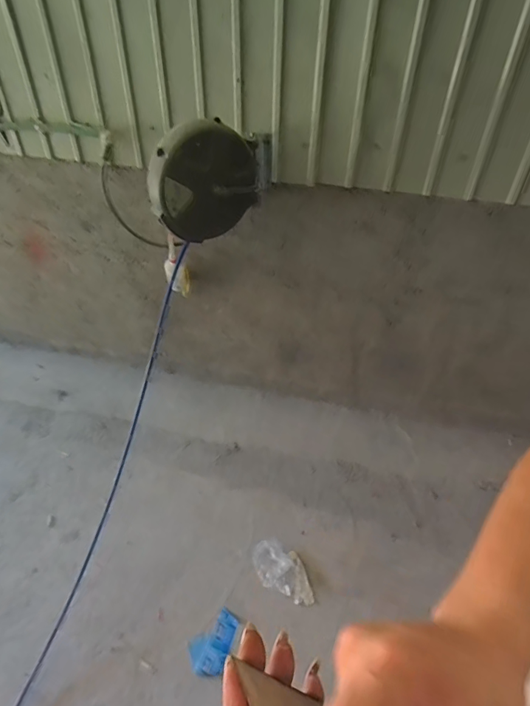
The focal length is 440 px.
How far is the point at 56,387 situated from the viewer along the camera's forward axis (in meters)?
1.894

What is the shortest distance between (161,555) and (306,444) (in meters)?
0.738

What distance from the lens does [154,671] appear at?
118.3cm

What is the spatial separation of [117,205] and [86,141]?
200mm

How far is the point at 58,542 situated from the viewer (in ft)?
4.662

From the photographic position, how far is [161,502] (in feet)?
5.024

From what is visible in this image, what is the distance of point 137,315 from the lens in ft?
5.896

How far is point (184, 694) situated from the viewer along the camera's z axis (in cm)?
116.2

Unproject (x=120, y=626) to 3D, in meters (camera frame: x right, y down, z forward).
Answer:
(-0.418, 0.790, 1.260)

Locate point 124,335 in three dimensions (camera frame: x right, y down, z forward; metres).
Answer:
(-0.602, -0.074, 1.868)

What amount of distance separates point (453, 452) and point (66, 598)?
140.7cm

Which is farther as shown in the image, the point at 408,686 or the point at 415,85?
the point at 415,85

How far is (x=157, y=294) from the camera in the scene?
1708 mm

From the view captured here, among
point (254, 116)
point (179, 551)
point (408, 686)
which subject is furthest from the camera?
point (179, 551)

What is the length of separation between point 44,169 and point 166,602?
1.399m

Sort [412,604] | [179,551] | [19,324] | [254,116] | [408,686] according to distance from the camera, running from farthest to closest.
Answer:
[19,324], [179,551], [412,604], [254,116], [408,686]

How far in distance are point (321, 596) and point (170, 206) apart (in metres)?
1.172

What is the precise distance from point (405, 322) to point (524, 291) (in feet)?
1.227

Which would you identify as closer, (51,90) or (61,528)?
(51,90)

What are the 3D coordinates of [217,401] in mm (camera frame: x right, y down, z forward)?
(-199, 205, 1847)

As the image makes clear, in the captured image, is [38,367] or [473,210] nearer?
[473,210]

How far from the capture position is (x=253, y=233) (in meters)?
1.415

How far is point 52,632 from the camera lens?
1241 millimetres
